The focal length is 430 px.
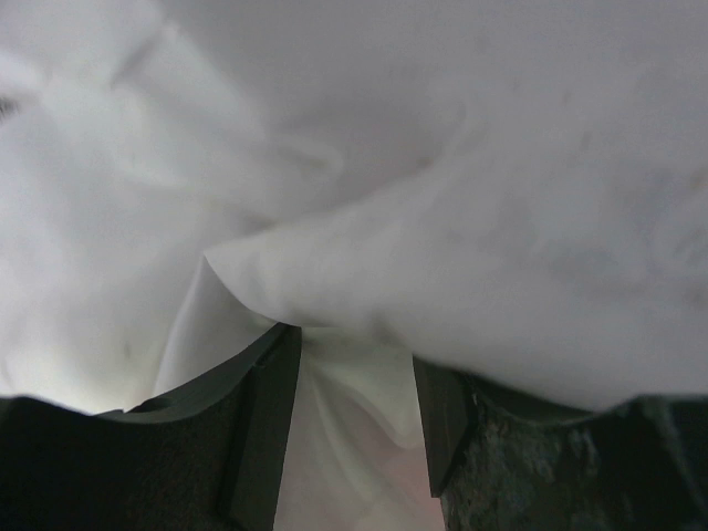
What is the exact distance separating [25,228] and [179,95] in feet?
0.286

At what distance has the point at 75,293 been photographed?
175 mm

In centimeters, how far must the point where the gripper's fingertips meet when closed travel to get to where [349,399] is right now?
2.6

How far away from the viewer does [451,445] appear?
0.287ft

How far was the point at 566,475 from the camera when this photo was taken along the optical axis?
0.046 metres

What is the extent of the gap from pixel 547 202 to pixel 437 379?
76mm

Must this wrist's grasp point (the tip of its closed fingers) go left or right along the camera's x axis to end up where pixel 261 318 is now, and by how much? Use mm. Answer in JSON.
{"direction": "left", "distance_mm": 34}

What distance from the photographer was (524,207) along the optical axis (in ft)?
0.468

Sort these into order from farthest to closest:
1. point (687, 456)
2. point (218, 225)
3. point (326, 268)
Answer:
point (218, 225)
point (326, 268)
point (687, 456)

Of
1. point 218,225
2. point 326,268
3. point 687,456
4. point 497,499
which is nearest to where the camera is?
point 687,456

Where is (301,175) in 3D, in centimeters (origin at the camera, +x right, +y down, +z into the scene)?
(-2.0, -3.4, 15.4)

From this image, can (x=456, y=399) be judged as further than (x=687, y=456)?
Yes

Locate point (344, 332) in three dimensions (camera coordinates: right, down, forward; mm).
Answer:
(-4, 21, 146)

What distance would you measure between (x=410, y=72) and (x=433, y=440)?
125mm

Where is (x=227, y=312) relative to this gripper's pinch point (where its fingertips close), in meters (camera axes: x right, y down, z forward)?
(-0.047, -0.003, 0.008)

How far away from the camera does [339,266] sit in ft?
0.453

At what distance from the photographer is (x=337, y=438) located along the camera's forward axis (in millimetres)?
151

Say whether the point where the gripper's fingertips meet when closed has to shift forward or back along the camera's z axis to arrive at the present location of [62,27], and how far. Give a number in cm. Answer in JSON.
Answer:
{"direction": "forward", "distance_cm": 2.0}

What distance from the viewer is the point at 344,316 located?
0.139 meters

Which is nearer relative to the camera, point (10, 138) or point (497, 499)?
point (497, 499)

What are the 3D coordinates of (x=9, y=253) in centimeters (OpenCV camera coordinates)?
(-14.3, -0.7, 17.6)

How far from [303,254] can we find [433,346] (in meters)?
0.052

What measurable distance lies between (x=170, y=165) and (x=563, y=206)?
0.144 m

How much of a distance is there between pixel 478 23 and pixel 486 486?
157 mm

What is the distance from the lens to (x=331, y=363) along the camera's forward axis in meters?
0.148

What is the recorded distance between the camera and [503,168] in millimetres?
147

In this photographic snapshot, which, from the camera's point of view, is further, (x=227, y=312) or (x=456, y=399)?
(x=227, y=312)
